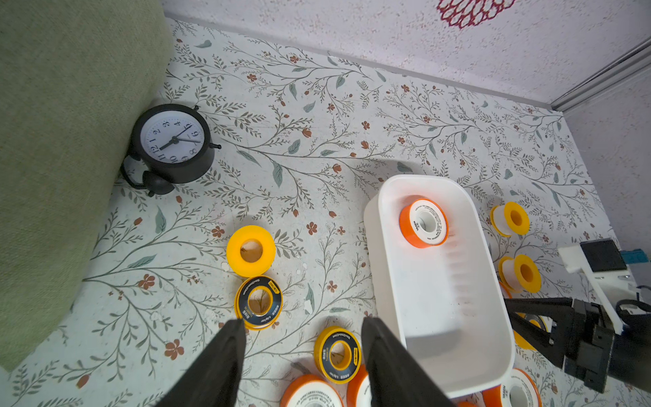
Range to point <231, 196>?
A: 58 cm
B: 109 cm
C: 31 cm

C

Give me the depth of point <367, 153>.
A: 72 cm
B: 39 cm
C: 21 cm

B

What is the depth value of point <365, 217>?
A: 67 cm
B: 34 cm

B

